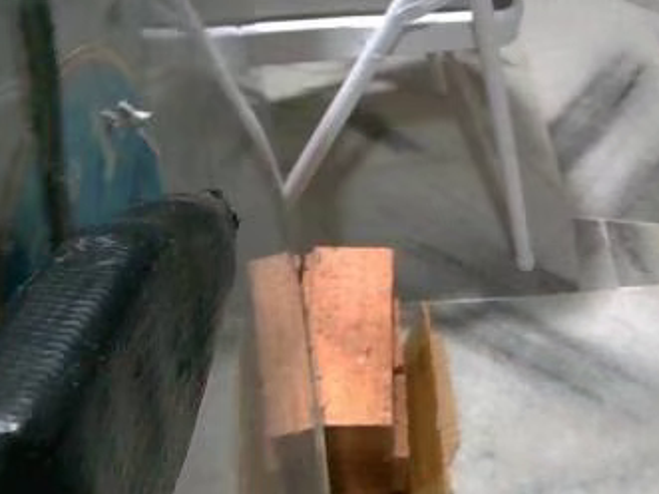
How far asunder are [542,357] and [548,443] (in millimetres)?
111

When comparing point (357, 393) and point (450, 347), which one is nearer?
point (357, 393)

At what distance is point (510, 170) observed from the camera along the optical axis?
90.2 cm

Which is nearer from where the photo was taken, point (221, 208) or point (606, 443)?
point (221, 208)

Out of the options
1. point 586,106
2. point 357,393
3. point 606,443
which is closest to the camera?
point 357,393

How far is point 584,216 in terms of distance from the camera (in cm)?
110.7

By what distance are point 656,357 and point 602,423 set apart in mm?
119

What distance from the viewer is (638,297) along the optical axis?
1.007 meters

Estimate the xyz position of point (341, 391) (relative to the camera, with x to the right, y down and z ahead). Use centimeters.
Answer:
(1.2, 12.6, 72.4)

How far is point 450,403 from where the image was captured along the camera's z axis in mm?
925

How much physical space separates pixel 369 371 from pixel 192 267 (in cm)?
65.9

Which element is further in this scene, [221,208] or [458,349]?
[458,349]

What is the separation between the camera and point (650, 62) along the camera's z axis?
1.354 metres

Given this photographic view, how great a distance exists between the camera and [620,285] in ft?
3.348

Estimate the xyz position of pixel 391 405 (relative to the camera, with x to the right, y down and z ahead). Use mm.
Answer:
(55, 137, 712)

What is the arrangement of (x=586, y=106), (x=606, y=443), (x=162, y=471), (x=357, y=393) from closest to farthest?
(x=162, y=471)
(x=357, y=393)
(x=606, y=443)
(x=586, y=106)

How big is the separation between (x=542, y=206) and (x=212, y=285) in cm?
107.6

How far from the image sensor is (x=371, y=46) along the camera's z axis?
29.62 inches

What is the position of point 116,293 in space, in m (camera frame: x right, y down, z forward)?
(-0.018, 0.004, 0.073)

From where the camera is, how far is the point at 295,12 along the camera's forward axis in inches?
29.60

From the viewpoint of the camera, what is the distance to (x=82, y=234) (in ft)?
0.268

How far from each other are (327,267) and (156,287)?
2.428ft
